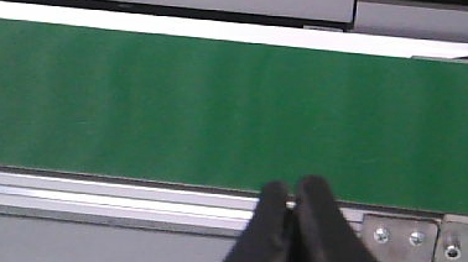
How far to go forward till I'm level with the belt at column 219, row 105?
Roughly 8.3 inches.

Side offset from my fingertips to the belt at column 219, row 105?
Close to 1.7 inches to the left.

